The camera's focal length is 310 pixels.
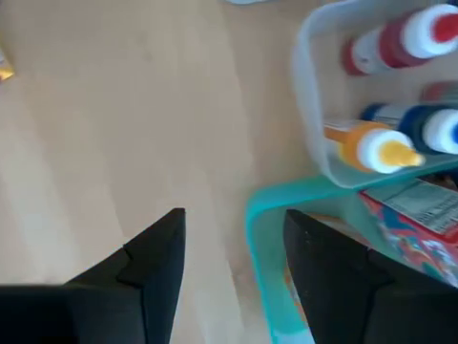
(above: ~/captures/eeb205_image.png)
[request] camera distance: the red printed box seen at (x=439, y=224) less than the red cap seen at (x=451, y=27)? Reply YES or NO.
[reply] NO
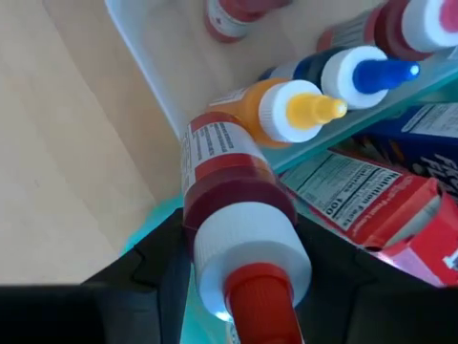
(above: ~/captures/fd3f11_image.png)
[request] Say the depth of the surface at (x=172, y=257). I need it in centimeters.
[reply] 7.0 centimetres
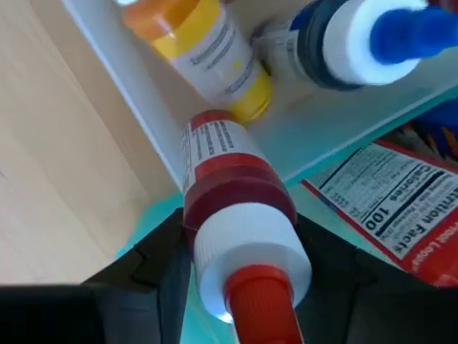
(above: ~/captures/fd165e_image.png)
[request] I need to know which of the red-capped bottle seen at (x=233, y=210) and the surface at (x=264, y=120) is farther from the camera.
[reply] The surface at (x=264, y=120)
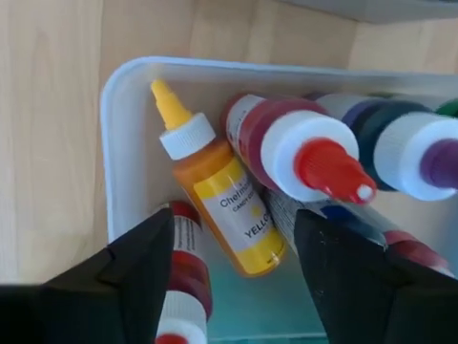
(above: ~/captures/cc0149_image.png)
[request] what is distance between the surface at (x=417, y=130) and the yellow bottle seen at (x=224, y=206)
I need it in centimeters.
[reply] 9.3 centimetres
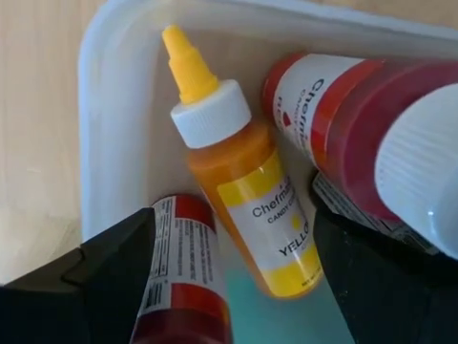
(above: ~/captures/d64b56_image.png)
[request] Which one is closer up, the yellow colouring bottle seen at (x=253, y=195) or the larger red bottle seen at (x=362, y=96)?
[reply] The larger red bottle
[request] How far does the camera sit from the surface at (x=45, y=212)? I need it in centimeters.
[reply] 13.9 centimetres
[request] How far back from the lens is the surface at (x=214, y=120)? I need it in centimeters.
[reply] 9.5 centimetres
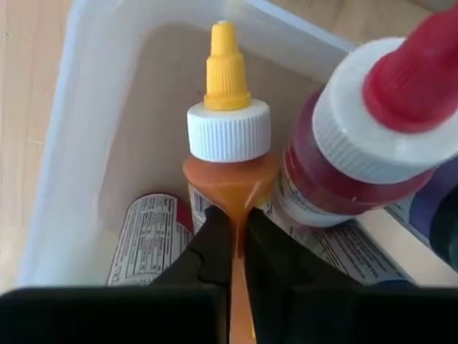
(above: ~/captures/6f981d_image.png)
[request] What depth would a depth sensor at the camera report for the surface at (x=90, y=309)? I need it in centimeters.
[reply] 3.3 centimetres
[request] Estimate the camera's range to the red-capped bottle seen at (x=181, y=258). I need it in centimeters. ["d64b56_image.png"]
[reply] 10.5 centimetres
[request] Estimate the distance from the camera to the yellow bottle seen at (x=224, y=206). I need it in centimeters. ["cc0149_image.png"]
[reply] 16.3 centimetres
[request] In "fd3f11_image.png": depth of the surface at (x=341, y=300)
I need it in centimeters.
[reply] 6.6 centimetres
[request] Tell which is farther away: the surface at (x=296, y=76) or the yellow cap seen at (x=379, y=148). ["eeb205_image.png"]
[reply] The surface at (x=296, y=76)
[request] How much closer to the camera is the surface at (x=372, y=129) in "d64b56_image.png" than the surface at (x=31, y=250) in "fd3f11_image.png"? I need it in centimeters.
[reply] 15.9 centimetres
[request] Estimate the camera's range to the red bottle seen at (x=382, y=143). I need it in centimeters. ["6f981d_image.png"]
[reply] 7.6 centimetres
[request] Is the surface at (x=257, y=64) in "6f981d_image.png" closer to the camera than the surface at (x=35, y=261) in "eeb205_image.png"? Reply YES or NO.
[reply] YES
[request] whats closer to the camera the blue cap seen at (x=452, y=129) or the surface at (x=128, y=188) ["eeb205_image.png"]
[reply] The blue cap seen at (x=452, y=129)
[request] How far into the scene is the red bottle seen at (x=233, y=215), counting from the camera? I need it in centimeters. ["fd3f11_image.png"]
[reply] 7.7 centimetres
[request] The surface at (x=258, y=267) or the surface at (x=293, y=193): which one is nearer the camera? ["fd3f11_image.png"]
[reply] The surface at (x=258, y=267)
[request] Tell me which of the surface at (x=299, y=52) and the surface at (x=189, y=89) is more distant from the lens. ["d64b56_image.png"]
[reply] The surface at (x=299, y=52)
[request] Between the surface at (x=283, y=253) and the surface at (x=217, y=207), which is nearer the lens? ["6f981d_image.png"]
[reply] The surface at (x=283, y=253)
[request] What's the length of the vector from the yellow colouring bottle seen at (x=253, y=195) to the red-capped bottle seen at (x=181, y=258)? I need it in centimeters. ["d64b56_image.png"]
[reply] 3.3 centimetres
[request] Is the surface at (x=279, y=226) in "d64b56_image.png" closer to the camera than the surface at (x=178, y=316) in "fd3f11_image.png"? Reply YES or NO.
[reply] NO
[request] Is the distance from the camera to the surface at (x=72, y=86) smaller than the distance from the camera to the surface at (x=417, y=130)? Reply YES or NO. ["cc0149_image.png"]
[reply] NO
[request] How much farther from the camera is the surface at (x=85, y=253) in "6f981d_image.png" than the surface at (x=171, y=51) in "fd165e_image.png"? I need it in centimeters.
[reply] 3.8 centimetres
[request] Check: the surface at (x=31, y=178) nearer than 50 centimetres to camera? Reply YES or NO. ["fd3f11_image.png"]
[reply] YES
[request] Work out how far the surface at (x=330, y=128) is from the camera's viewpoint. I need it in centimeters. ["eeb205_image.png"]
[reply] 24.8 centimetres
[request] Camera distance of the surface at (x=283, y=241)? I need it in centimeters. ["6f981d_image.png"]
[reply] 7.9 centimetres
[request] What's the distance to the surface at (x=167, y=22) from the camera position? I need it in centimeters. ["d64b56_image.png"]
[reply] 11.1 centimetres
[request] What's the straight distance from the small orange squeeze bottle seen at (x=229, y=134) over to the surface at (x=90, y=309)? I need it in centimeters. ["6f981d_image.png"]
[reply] 6.8 centimetres
